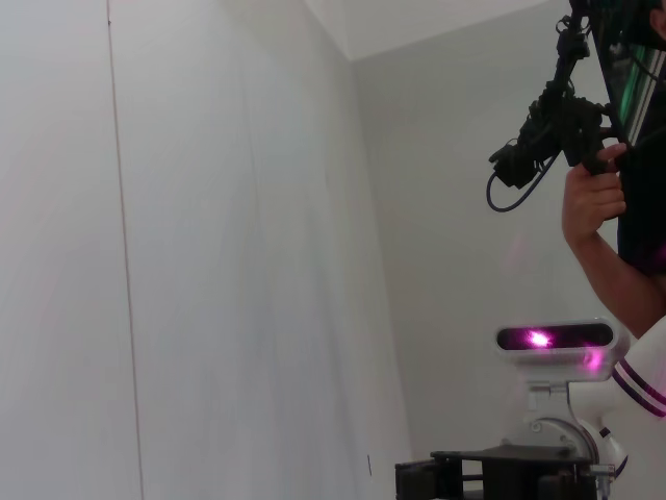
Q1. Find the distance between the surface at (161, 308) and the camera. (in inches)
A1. The distance between the lens and the surface at (161, 308) is 30.2 inches.

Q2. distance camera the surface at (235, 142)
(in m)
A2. Along the camera's viewing axis, the surface at (235, 142) is 1.046 metres out.

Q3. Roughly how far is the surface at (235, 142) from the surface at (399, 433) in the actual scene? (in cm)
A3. The real-world distance between the surface at (235, 142) and the surface at (399, 433) is approximately 94.2 centimetres.

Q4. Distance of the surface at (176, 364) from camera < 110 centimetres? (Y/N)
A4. Y

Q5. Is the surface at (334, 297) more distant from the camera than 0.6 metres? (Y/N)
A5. Y

